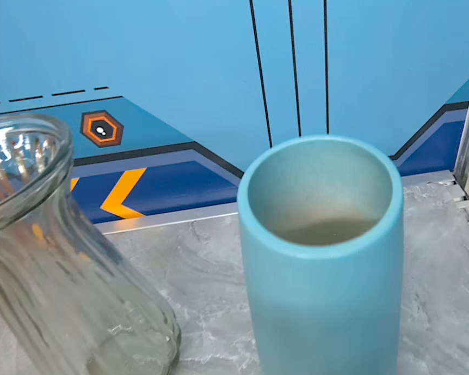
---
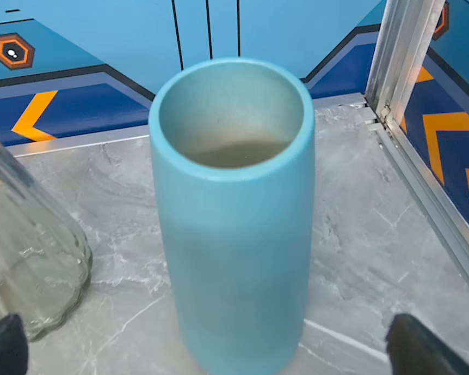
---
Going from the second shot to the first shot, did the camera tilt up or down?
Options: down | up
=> up
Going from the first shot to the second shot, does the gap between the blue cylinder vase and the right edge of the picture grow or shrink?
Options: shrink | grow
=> grow
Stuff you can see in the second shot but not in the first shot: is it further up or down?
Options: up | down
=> down
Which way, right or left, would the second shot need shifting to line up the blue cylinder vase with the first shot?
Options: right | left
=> right
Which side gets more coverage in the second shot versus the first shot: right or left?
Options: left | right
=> right
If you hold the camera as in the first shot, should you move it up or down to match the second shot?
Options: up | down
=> down
